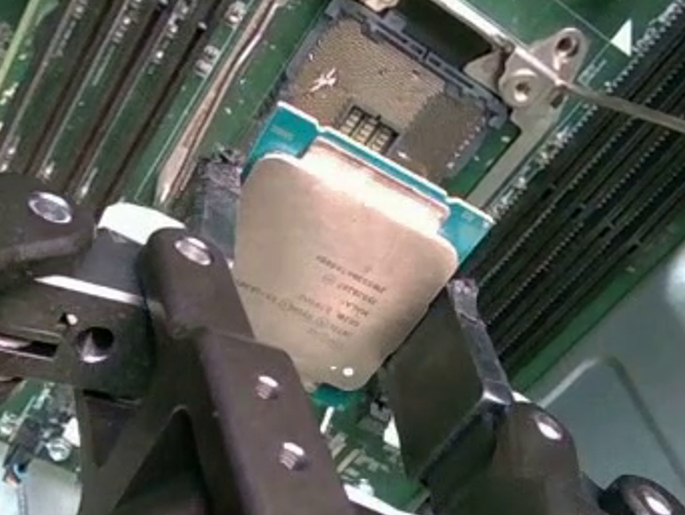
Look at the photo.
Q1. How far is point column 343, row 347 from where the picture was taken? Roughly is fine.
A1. 6 inches

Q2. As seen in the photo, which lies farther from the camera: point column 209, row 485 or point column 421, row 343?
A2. Point column 421, row 343

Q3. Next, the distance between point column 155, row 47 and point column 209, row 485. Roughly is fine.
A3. 5 inches

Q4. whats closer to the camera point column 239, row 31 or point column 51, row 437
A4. Point column 239, row 31

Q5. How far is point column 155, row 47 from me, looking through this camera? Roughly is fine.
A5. 7 inches

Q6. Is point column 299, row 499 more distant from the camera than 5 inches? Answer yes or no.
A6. No

